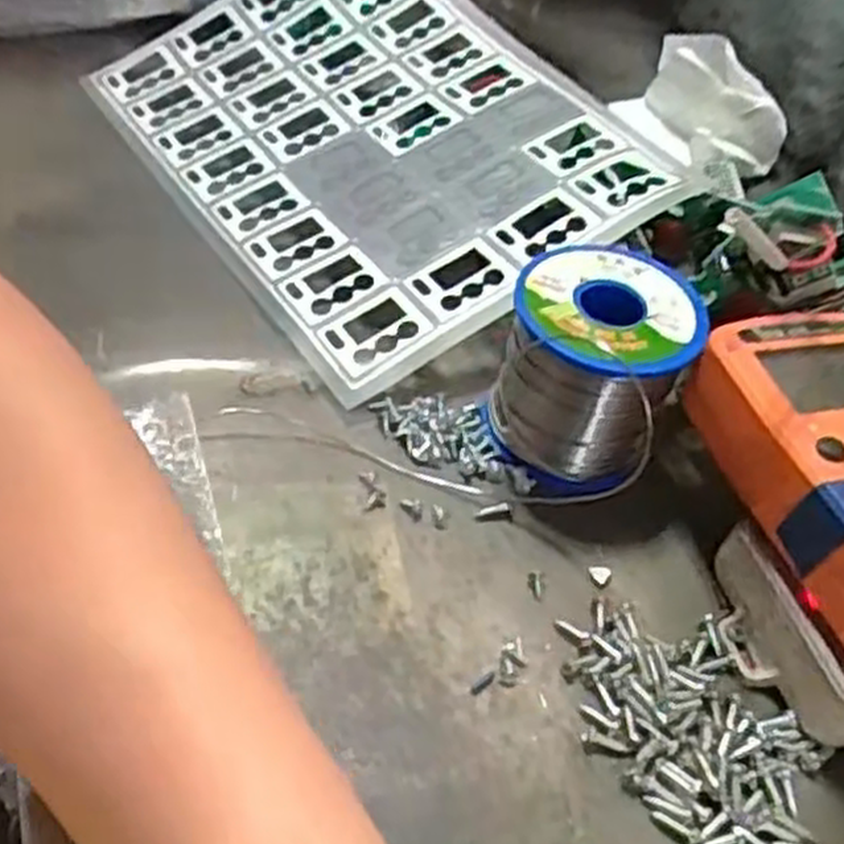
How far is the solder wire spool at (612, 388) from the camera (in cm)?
35.4
